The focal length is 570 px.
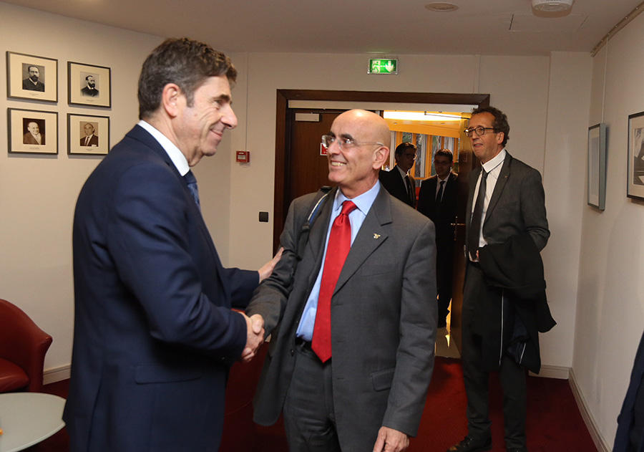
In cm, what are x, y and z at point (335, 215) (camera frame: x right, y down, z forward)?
(5, -4, 212)

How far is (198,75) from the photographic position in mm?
1607

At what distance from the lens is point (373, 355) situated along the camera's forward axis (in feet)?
6.42

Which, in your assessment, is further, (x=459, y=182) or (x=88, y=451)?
(x=459, y=182)

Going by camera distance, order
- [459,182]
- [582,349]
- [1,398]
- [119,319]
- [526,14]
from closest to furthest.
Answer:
[119,319] → [1,398] → [526,14] → [582,349] → [459,182]

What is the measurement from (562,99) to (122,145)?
428 cm

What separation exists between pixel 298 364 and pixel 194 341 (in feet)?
2.12

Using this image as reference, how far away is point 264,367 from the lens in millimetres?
2088

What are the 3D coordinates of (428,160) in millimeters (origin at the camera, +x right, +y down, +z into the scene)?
(3252, -1993, 17422)

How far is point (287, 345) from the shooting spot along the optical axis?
6.64 feet

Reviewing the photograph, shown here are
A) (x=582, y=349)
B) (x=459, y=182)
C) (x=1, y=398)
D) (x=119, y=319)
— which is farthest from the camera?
(x=459, y=182)

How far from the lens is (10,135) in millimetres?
4133

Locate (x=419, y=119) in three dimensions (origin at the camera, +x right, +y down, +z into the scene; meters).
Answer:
(1.90, -2.07, 11.08)

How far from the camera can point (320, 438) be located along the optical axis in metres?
2.03

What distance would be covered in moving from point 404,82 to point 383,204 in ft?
11.7

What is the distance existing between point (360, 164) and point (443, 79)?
3.55 meters

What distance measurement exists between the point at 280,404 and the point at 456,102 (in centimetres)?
399

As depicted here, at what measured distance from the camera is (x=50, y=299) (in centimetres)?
448

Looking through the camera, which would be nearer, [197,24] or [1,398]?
[1,398]

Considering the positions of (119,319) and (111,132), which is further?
(111,132)

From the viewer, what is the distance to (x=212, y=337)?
1502 millimetres

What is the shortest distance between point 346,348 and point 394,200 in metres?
0.57

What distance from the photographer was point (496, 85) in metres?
5.18
